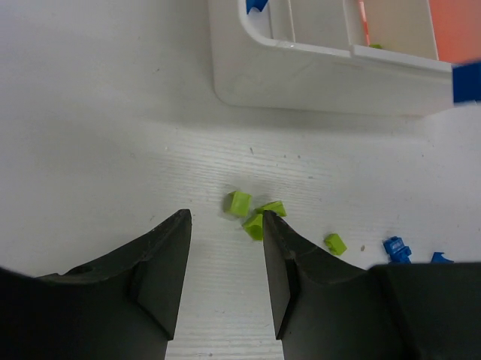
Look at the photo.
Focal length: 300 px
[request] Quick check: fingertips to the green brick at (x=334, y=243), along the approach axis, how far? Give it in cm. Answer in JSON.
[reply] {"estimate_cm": 3.2}
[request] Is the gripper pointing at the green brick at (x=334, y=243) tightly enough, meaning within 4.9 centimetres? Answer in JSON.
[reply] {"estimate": false}
